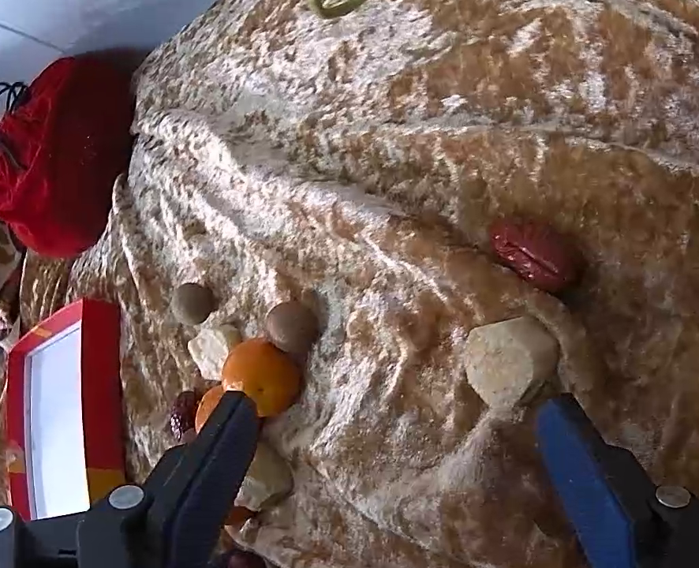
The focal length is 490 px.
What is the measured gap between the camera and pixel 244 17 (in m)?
0.270

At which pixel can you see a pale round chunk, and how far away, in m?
(508,360), 0.133 m

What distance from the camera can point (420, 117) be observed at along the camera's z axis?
0.175 metres

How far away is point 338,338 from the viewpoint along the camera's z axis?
0.637 ft

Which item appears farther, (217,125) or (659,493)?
(217,125)

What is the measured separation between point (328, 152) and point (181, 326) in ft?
0.438

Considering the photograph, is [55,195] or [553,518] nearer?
[553,518]

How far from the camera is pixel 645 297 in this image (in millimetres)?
118

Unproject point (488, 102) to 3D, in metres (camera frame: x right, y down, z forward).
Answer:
(0.048, -0.063, 0.156)

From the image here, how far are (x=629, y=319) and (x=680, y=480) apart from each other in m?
0.049

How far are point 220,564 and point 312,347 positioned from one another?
0.418 ft

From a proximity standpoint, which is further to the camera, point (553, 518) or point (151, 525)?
point (553, 518)

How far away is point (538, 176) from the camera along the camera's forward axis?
14.0 centimetres

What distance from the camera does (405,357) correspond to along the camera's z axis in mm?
170

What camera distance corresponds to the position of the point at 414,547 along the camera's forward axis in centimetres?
15.2

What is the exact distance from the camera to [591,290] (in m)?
0.129

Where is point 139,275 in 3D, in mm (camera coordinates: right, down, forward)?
(-133, -4, 285)

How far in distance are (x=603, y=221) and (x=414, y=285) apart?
2.76 inches
